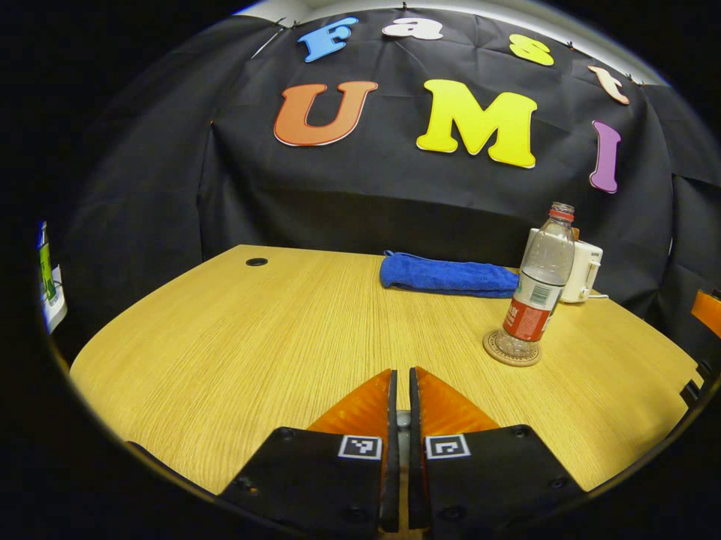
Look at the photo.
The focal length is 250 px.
depth gap the spot at pixel (447, 274) vs the round woven coaster at pixel (494, 349) = 21.7 cm.
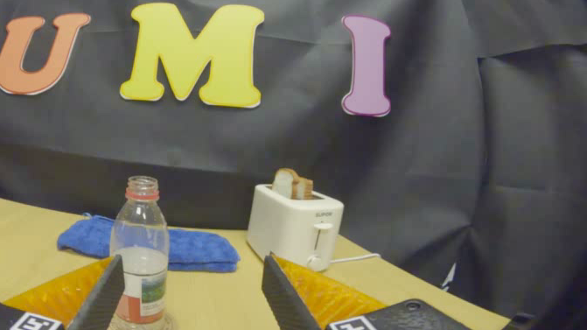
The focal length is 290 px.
depth gap the toaster at pixel (294, 225) vs the bottle at pixel (140, 260) = 27.8 cm.
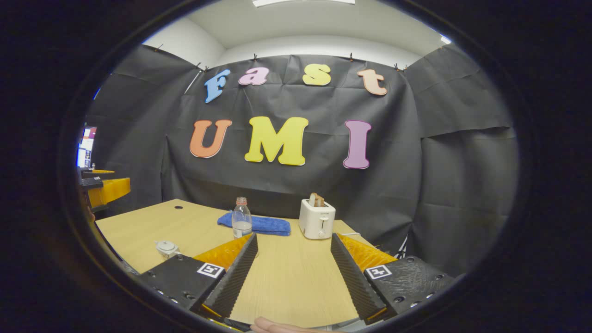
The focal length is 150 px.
depth gap the spot at pixel (299, 64) vs the bottle at pixel (241, 218) = 46.6 cm.
